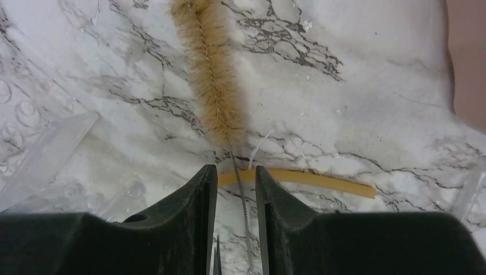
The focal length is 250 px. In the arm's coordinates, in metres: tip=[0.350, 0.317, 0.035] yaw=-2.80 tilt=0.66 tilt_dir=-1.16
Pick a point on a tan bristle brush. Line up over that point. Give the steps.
Tan bristle brush: at (199, 21)
Spot straight below the gripper: (238, 161)
Gap right in the image ≈ -0.020 m
Gap up in the image ≈ 0.086 m
Image right, in the arm's axes = (cos(yaw), sin(yaw)) = (cos(-2.80), sin(-2.80)) = (-0.942, -0.335)
Image up, in the arm's axes = (-sin(yaw), cos(yaw)) = (0.335, -0.942)
Move = gap right × image right + gap up × image up = -0.020 × (-0.942, -0.335) + 0.086 × (0.335, -0.942) = (0.048, -0.074) m
Target = tip + move = (0.350, 0.317) + (0.048, -0.074) = (0.398, 0.243) m
Distance to move = √(0.048² + (-0.074)²) = 0.088 m
Lined up before the move (within 0.02 m)? 0.088 ≥ 0.02, so no
